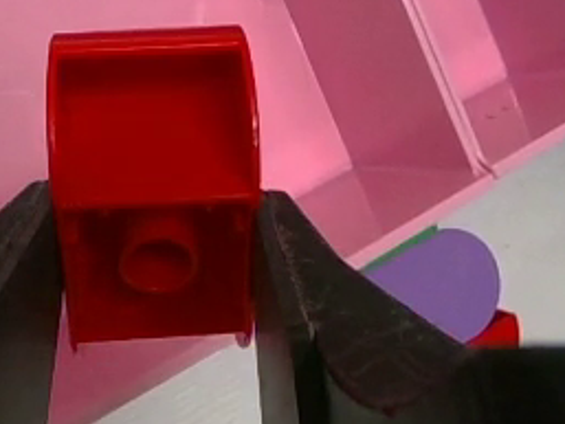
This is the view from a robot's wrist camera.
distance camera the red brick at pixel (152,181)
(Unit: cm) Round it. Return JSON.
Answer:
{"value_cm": 14}
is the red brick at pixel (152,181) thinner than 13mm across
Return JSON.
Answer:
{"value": false}
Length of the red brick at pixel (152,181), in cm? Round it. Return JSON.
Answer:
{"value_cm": 5}
